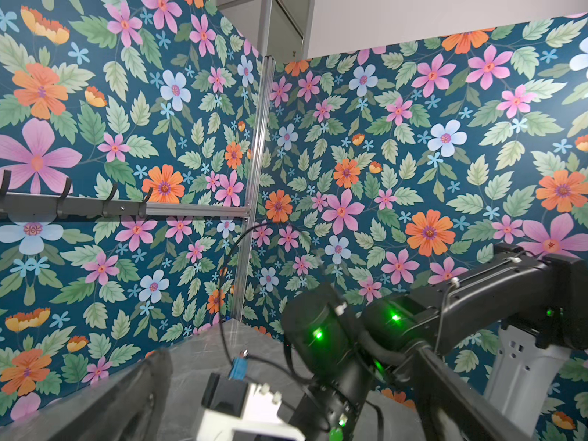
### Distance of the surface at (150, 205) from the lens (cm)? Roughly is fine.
62 cm

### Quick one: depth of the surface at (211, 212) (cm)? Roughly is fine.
80 cm

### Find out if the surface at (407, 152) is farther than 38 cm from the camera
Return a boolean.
True

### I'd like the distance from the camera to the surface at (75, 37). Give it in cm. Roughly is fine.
47 cm

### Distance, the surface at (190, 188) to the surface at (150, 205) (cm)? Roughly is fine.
15 cm

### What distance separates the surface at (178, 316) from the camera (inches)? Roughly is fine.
31 in

